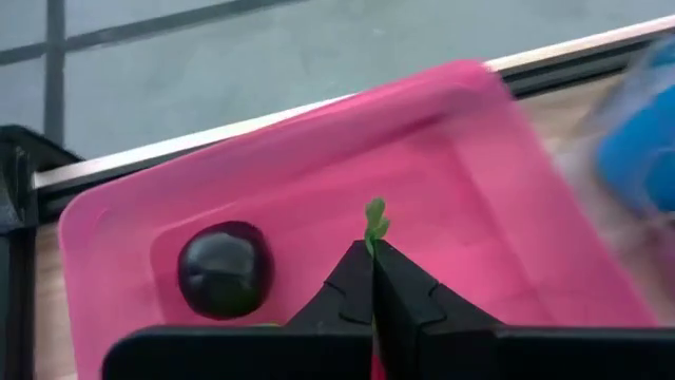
From the camera, how far is the spot at pixel (426, 75)?
1. 84.7 centimeters
2. 41.7 centimeters
3. 10.1 centimeters
4. 20.5 centimeters
=> 4.
Which one is more distant from the lens: the spot at pixel (640, 153) or the spot at pixel (206, 354)?
1. the spot at pixel (640, 153)
2. the spot at pixel (206, 354)
=> 1.
what depth is the spot at pixel (434, 61) at
1. 77.3 centimeters
2. 129.1 centimeters
=> 2.
Could you estimate how far the spot at pixel (272, 19) is from the camera?
1. 202.4 centimeters
2. 137.5 centimeters
=> 2.
Distance from the spot at pixel (461, 293) to the spot at pixel (272, 19)?
1. 142.9 centimeters
2. 247.7 centimeters
=> 1.
